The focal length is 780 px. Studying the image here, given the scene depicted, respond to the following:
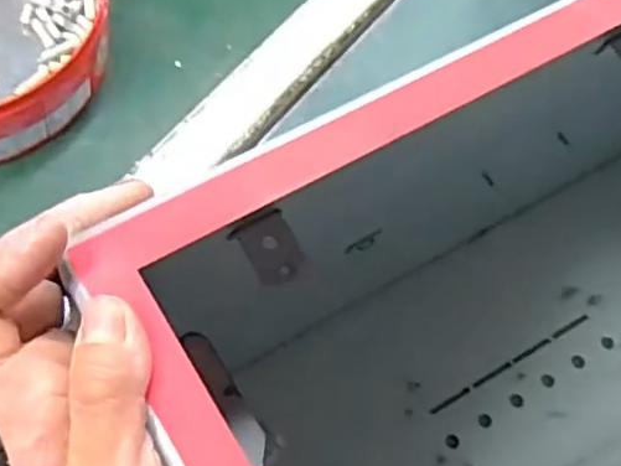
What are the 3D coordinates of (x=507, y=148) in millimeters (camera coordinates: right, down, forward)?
(136, -60, 584)

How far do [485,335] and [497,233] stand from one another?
7.9 cm

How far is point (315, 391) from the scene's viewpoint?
53.2 centimetres

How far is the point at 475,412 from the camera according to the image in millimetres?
547

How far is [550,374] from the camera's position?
56.7 centimetres

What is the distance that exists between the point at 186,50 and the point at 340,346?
27.2cm

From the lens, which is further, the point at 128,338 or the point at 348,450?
the point at 348,450

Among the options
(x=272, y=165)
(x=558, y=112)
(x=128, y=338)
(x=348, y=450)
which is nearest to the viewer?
(x=128, y=338)

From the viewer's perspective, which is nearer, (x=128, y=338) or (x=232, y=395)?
(x=128, y=338)

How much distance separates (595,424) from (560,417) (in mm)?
23

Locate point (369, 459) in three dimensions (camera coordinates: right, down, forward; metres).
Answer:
(0.037, 0.149, 0.523)

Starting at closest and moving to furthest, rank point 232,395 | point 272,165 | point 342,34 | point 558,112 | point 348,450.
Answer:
point 272,165 < point 232,395 < point 348,450 < point 558,112 < point 342,34

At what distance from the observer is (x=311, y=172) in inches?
9.61

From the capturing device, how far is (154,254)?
0.724 ft

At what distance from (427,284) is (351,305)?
5.8 centimetres

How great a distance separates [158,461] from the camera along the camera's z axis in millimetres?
197

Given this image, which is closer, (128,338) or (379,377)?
(128,338)

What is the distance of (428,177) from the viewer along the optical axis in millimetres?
561

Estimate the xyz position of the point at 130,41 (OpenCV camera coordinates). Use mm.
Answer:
(-148, -156, 626)

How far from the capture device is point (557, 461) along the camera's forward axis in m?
0.54

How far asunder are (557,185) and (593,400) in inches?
6.28

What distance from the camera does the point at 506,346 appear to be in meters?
0.57

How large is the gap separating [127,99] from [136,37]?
5.7 cm
